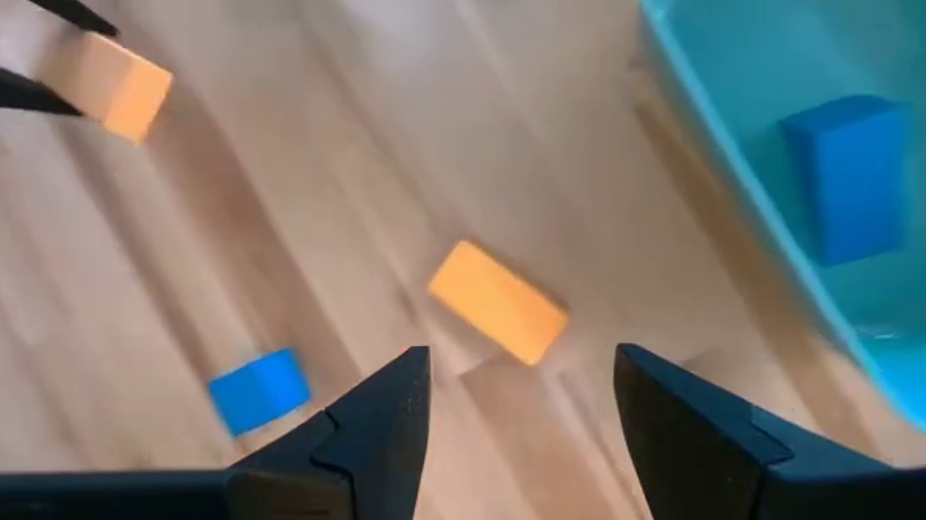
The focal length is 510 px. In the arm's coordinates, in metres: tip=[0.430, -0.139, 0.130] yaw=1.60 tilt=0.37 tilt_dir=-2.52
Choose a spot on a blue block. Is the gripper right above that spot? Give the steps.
Blue block: at (852, 174)
Spot straight below the gripper: (559, 307)
Offset right in the image ≈ 0.114 m
Offset up in the image ≈ 0.056 m
Image right, in the arm's axes = (cos(yaw), sin(yaw)) = (cos(1.60), sin(1.60)) = (-0.029, 1.000)
Image up, in the arm's axes = (-sin(yaw), cos(yaw)) = (-1.000, -0.029)
Move = offset right · image right + offset up · image up = 0.114 · (-0.029, 1.000) + 0.056 · (-1.000, -0.029) = (-0.059, 0.112) m
New position = tip + move = (0.430, -0.139) + (-0.059, 0.112) = (0.371, -0.027) m
Length of the move = √((-0.059)² + 0.112²) = 0.127 m
Lined up (within 0.02 m)? 0.127 ≥ 0.02, so no
